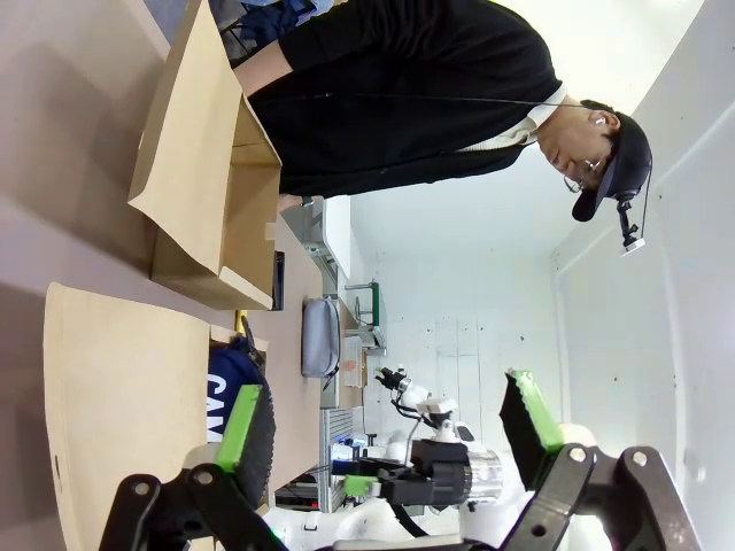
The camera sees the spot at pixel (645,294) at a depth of 2293 mm.
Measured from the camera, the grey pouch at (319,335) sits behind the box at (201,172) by 745 mm.
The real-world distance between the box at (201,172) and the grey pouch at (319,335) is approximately 783 mm.
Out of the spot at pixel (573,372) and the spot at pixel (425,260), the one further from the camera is the spot at pixel (425,260).
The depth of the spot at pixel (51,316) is 201 mm.
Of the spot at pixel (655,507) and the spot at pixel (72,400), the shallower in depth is the spot at pixel (655,507).
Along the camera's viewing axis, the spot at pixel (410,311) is 4166 mm out.
